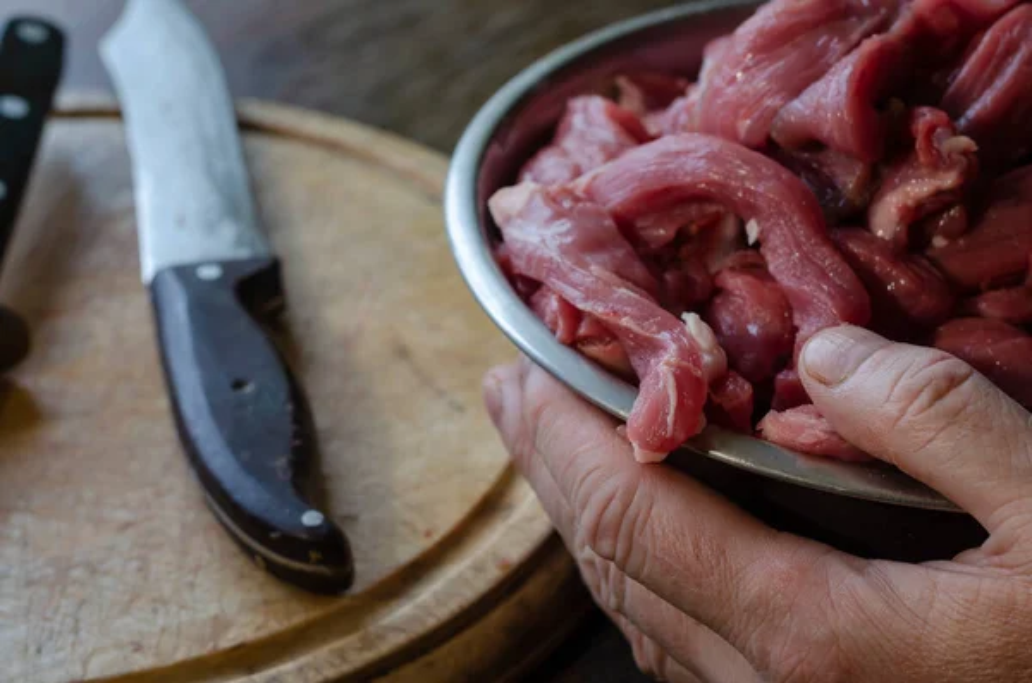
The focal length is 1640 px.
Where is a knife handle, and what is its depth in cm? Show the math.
Pixel: (246, 418)
Opposite edges: (195, 267), (305, 587)
Apparent span = sqrt((305 - 195)^2 + (587 - 267)^2) = 338 px
Real span ≈ 11.5 cm
Distance = focal length * real span / apparent span = 1640 * 11.5 / 338 = 55.8 cm
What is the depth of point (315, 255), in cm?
72.1
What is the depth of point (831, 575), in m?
0.44
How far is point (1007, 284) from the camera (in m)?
0.47
